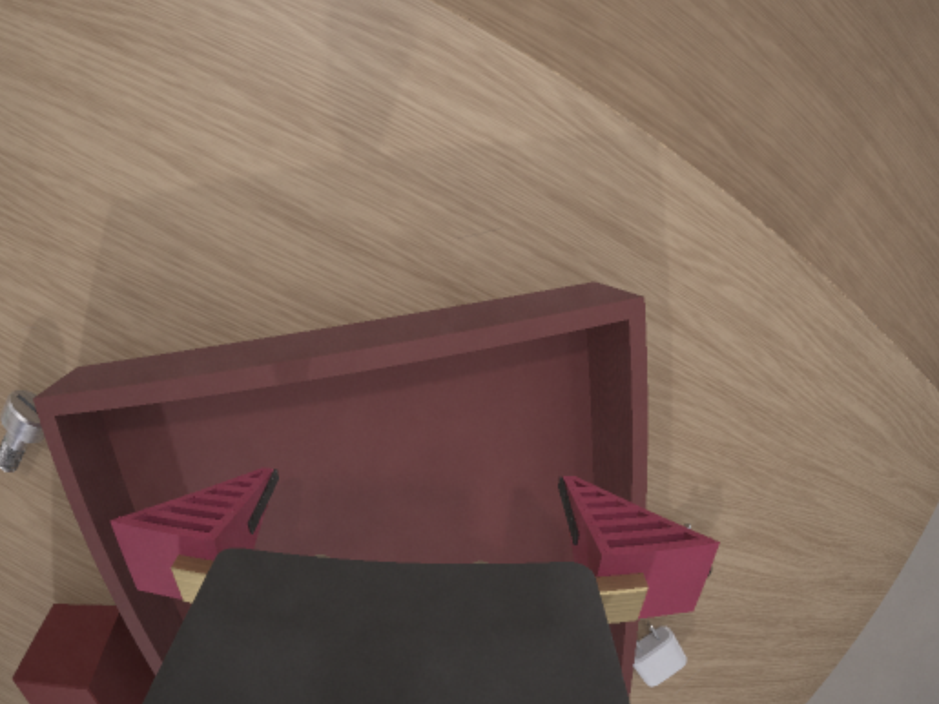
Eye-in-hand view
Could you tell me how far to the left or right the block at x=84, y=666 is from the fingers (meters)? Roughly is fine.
0.15 m to the left
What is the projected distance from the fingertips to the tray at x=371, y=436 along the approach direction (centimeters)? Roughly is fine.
about 6 cm
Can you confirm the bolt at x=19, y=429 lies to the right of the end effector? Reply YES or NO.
NO
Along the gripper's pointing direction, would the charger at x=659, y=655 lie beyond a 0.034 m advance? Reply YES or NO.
YES
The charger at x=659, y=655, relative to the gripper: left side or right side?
right
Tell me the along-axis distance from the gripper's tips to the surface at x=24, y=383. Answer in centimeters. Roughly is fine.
about 3 cm
